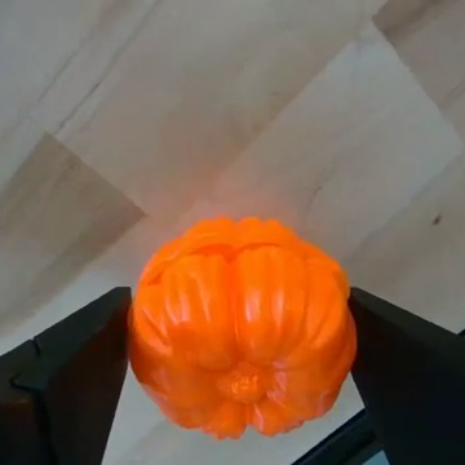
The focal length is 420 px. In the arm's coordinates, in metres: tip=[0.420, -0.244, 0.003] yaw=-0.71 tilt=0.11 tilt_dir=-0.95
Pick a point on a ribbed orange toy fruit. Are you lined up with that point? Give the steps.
Ribbed orange toy fruit: at (242, 323)
Spot straight below the gripper: (244, 309)
Offset right in the picture ~ -0.007 m
Offset up in the picture ~ 0.013 m (measured in the arm's xy plane; from this camera angle, the point appears below the landing spot)
Picture right, in the arm's axes = (cos(yaw), sin(yaw)) = (cos(-0.71), sin(-0.71)) = (0.758, -0.652)
Picture up, in the arm's axes = (-sin(yaw), cos(yaw)) = (0.652, 0.758)
Move = offset right * picture right + offset up * picture up = -0.007 * (0.758, -0.652) + 0.013 * (0.652, 0.758) = (0.003, 0.014) m
Goal = tip + move = (0.420, -0.244) + (0.003, 0.014) = (0.423, -0.230) m
Length of the move = sqrt(0.003**2 + 0.014**2) = 0.014 m
Lined up (within 0.02 m)? 0.014 < 0.02, so yes
